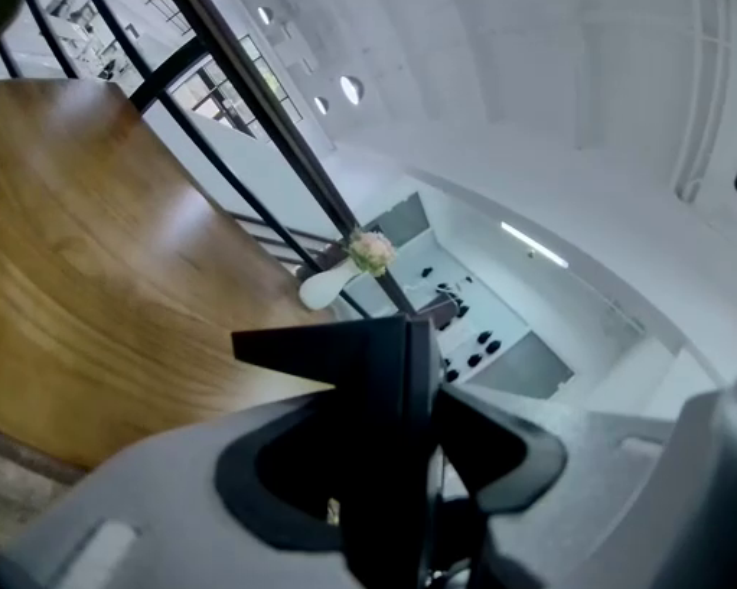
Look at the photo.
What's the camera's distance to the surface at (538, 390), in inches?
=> approximately 111.5 in
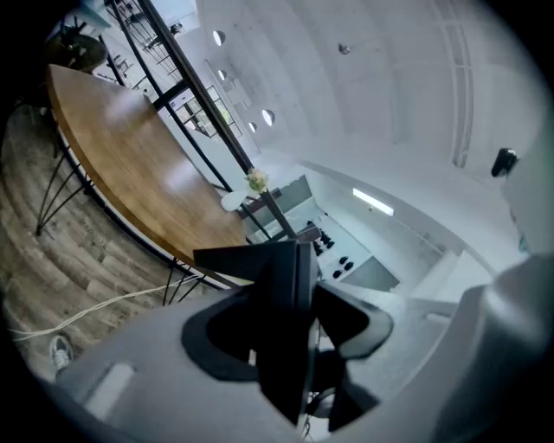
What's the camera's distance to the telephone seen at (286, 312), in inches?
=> approximately 3.1 in
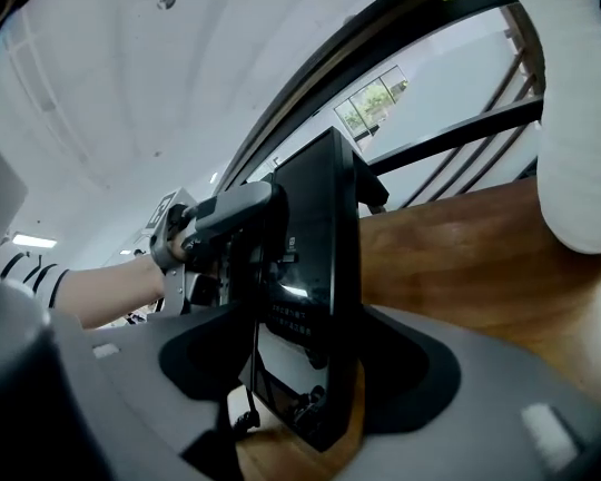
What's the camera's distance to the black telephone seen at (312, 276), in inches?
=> approximately 4.0 in
